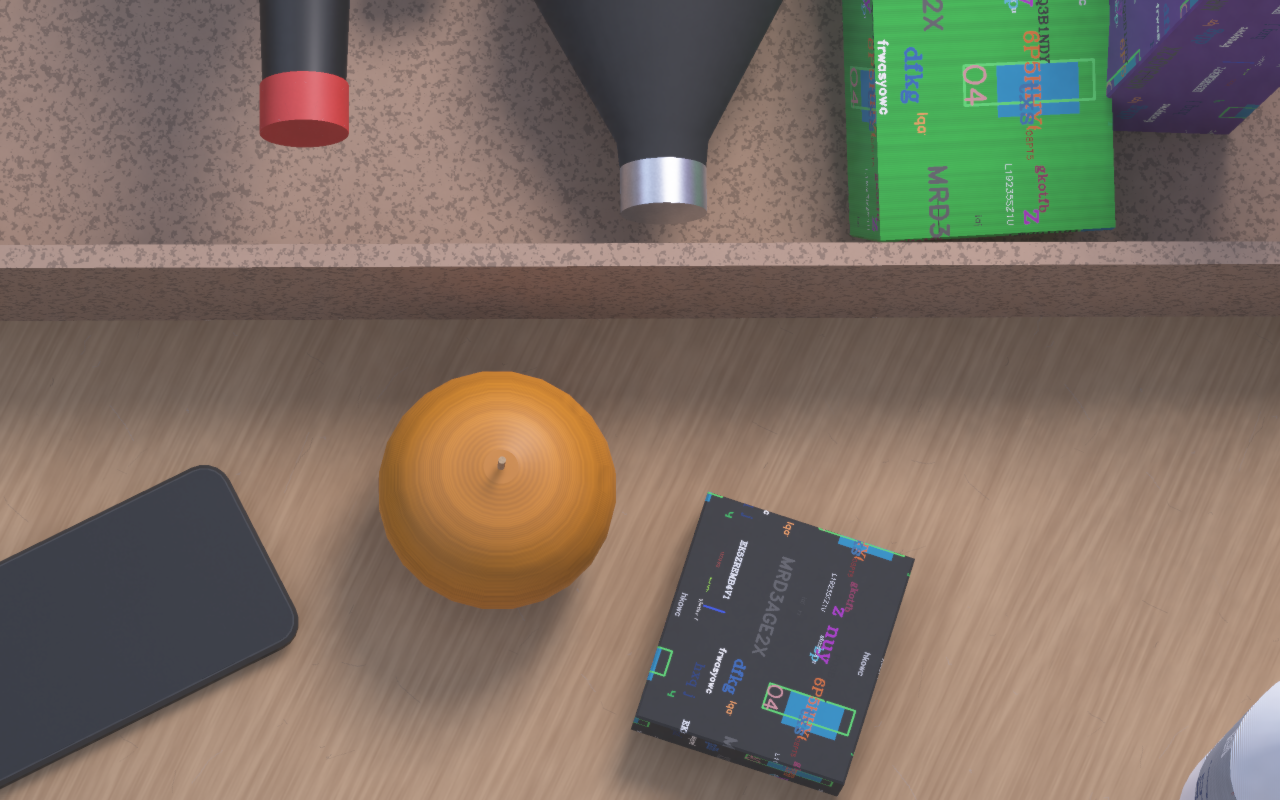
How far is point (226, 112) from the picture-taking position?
6.627 feet

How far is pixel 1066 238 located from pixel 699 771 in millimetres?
232

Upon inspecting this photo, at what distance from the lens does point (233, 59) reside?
2.024 meters

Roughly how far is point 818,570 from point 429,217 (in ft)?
0.619

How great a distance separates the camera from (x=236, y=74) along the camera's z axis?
2.023 metres

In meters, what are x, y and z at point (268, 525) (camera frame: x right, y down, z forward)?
(-0.129, 0.044, 1.990)

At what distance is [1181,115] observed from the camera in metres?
2.013

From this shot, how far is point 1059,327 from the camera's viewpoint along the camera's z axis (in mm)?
2023

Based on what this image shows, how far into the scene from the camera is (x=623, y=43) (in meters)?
1.960

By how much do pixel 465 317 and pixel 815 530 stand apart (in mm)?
147

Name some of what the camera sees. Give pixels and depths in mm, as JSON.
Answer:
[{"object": "box", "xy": [773, 644], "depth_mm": 1964}]

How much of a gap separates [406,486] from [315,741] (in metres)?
0.104

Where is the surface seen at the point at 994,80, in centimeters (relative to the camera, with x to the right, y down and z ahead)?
(12.3, -11.1, 197.8)

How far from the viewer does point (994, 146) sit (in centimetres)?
198.0

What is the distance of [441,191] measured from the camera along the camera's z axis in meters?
2.018
